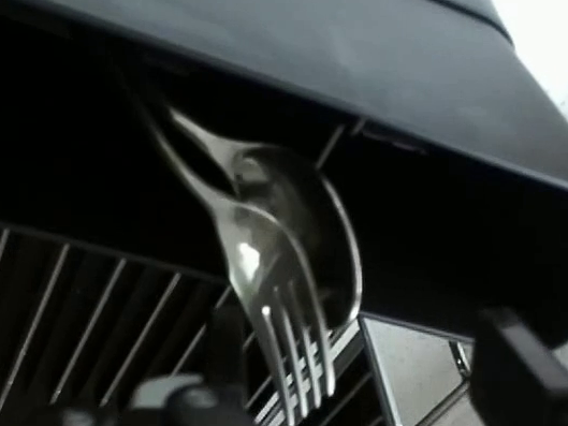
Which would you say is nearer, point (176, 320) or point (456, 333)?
point (456, 333)

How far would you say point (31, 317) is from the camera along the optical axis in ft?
1.161

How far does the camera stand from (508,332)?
0.509 ft

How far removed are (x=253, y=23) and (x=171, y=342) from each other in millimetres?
226

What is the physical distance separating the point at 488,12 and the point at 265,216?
0.140 metres

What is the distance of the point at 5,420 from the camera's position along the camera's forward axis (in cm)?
40.2

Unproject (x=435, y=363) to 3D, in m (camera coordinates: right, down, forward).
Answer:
(0.108, 0.109, 0.573)

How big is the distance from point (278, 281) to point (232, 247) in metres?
0.015

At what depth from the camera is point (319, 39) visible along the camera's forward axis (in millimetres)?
202

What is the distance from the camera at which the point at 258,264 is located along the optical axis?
0.195 meters

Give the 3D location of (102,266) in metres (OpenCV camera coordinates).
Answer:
(-0.080, 0.024, 0.341)

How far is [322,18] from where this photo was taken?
21.6 cm

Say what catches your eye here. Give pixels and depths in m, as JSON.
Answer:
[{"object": "fork", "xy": [252, 248], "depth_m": 0.195}]

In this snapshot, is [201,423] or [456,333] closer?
[201,423]

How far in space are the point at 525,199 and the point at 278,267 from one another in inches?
3.17

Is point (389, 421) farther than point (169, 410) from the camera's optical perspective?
Yes

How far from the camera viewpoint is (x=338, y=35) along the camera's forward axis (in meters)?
0.212

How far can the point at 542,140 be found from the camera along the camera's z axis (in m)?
0.218
